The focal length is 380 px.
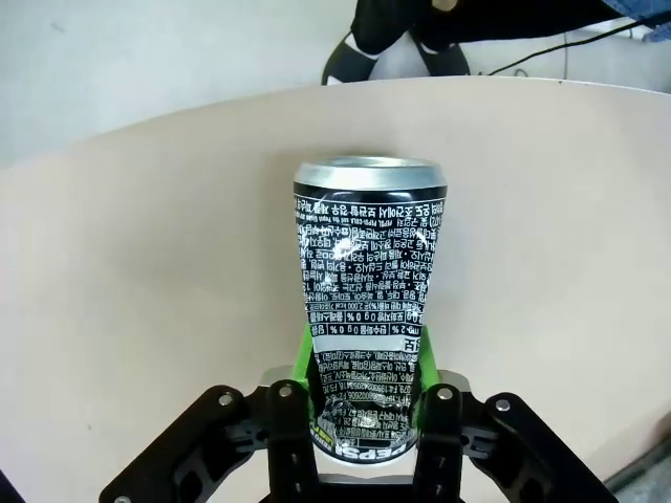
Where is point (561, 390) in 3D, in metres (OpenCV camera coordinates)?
(0.144, 0.085, 0.203)

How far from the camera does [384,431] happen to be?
0.13 meters

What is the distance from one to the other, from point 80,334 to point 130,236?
6.2 centimetres

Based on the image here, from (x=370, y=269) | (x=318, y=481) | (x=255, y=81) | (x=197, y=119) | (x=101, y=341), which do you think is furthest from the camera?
(x=255, y=81)

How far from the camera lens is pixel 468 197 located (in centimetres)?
16.0

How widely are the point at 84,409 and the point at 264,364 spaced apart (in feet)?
0.37

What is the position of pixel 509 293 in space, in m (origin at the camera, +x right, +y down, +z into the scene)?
(0.087, 0.018, 0.176)

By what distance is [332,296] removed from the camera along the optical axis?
0.392 ft

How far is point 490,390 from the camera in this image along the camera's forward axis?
0.631 feet

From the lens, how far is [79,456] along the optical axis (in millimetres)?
178

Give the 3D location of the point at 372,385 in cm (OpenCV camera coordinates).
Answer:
(1.3, 4.4, 12.7)

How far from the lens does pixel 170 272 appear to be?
0.15 metres

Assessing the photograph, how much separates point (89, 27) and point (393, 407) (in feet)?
3.99

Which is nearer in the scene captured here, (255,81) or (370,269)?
(370,269)

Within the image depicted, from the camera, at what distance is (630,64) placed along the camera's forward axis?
950 mm

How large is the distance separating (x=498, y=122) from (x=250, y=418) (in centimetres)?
15.3

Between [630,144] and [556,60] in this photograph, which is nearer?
[630,144]

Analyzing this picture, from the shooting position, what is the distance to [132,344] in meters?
0.16

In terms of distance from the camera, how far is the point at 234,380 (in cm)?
17.2

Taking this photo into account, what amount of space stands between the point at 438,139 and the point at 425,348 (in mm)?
85

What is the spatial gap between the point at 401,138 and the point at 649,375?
274 millimetres

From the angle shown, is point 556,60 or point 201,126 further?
point 556,60

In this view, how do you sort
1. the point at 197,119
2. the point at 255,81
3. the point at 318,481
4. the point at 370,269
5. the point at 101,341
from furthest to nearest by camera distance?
the point at 255,81
the point at 101,341
the point at 197,119
the point at 370,269
the point at 318,481
